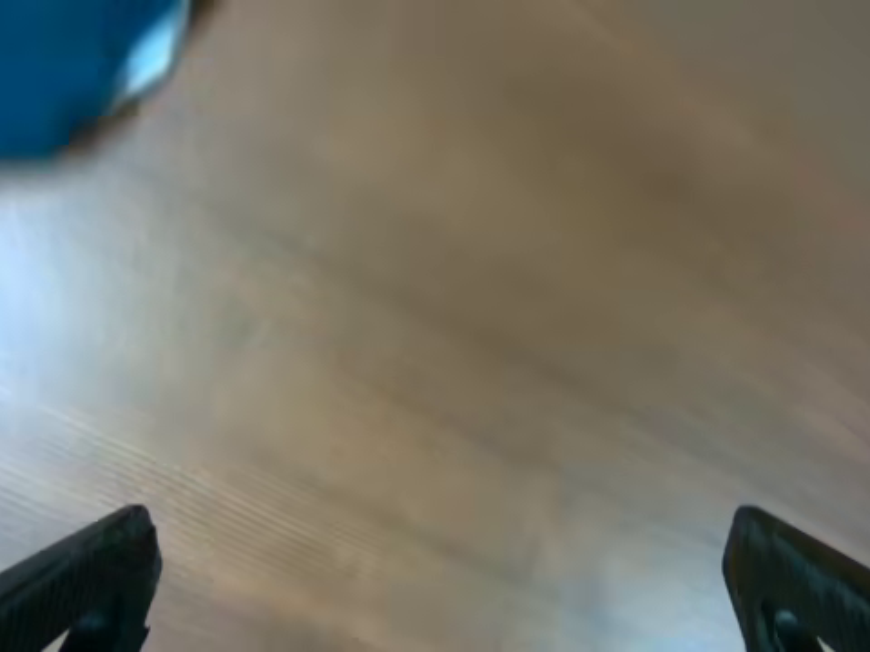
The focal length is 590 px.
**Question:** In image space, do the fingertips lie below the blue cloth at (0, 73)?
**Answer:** Yes.

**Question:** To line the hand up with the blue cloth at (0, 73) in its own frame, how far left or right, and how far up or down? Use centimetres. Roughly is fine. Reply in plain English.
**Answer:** Go 16 centimetres left and 6 centimetres up.

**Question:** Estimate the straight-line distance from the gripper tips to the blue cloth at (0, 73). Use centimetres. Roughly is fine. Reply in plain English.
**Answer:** About 24 centimetres.

